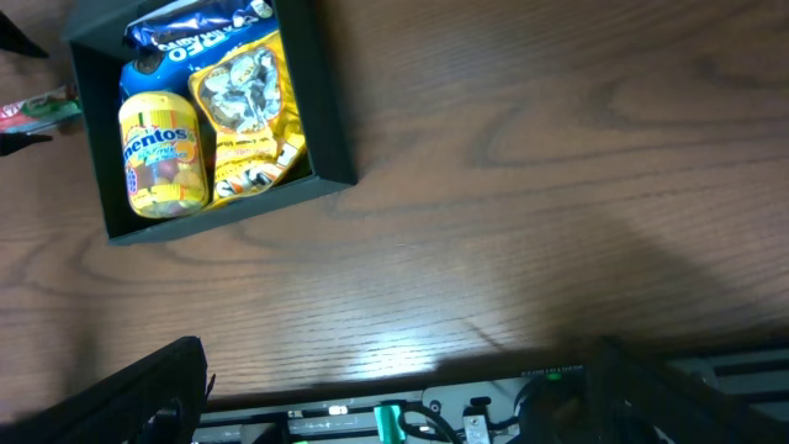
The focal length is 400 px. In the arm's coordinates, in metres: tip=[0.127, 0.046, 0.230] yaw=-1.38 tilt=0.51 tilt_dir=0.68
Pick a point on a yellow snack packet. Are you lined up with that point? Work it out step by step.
Yellow snack packet: pixel (242, 88)
Spot straight below the gripper: (466, 267)
Offset right in the image ~ -0.173 m
Offset up in the image ~ 0.143 m
Image right, in the arm's axes = (cos(yaw), sin(yaw)) = (cos(-1.38), sin(-1.38)) = (0.190, -0.982)
Image up, in the arm's axes = (-sin(yaw), cos(yaw)) = (0.982, 0.190)
Move = offset right * image right + offset up * image up = -0.173 * (0.190, -0.982) + 0.143 * (0.982, 0.190) = (0.108, 0.197) m
Target = tip + move = (0.127, 0.046) + (0.108, 0.197) = (0.235, 0.243) m
Distance to move = sqrt(0.108**2 + 0.197**2) = 0.225 m
Lined up (within 0.02 m)? 0.225 >= 0.02, so no
